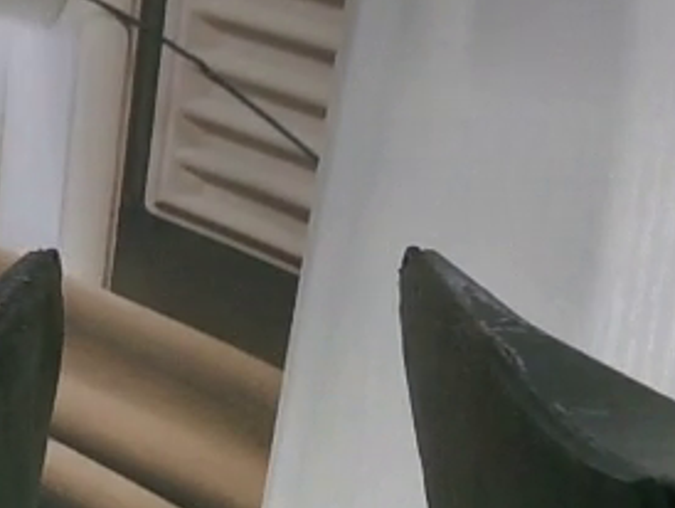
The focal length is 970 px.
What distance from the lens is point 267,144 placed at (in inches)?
7.10

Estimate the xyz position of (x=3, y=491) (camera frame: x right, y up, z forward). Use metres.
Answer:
(-0.040, -0.028, 0.112)

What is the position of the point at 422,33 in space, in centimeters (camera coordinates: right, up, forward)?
(1.4, 3.8, 16.7)

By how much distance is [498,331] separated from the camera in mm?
113

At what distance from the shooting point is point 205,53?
179 millimetres

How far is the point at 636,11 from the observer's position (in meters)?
0.154

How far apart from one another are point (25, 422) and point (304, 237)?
0.074 meters

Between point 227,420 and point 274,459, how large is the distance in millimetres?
13

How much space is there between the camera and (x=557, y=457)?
8.2 centimetres

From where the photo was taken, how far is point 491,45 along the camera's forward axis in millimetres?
164

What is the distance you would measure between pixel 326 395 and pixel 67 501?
7.7 cm

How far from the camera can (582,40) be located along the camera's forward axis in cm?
15.9

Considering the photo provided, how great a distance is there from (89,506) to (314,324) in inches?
3.11

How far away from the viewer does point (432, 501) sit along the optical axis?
134 millimetres

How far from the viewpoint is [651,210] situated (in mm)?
163

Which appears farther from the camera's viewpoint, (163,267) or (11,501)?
(163,267)

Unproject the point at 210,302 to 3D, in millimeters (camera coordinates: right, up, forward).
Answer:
(-26, -10, 196)

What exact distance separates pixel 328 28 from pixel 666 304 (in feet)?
0.242

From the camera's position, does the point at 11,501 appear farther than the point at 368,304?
No

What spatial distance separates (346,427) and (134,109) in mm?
76
